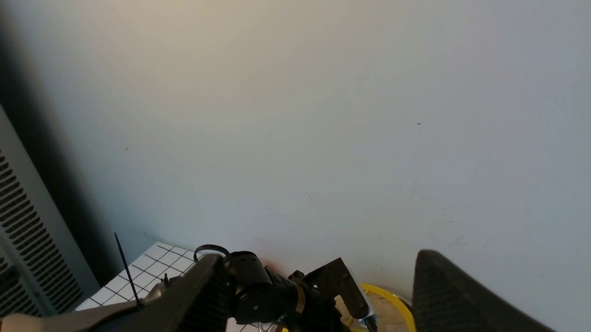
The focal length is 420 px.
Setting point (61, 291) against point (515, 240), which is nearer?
point (515, 240)

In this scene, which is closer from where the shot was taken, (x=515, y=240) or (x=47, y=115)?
(x=515, y=240)

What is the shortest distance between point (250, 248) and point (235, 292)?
0.491 meters

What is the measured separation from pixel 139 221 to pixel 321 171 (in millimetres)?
653

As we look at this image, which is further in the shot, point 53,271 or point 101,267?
point 101,267

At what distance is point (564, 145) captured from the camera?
49.1 centimetres

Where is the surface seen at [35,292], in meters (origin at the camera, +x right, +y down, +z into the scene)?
(-0.730, 0.322, 1.139)

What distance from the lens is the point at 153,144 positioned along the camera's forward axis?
0.906 meters

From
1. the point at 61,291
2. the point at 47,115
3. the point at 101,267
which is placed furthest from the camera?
the point at 101,267

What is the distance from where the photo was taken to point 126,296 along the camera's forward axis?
0.997 metres

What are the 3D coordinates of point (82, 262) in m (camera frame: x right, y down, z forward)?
(-0.683, 0.273, 1.297)

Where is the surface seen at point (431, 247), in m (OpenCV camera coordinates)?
(0.207, 0.121, 0.680)

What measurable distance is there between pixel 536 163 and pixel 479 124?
83 millimetres

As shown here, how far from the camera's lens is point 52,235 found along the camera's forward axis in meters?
1.192

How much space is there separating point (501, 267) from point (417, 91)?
11.94 inches

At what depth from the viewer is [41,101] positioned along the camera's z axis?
3.442ft

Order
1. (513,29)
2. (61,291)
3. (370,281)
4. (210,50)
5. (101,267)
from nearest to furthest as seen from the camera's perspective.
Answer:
(513,29), (210,50), (370,281), (61,291), (101,267)

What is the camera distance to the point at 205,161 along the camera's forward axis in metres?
0.850

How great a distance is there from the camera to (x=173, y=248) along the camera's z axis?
44.34 inches

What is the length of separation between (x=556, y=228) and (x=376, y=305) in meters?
0.292

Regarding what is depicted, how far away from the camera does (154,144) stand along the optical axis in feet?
2.966

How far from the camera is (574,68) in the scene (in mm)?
445

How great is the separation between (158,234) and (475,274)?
0.805 m
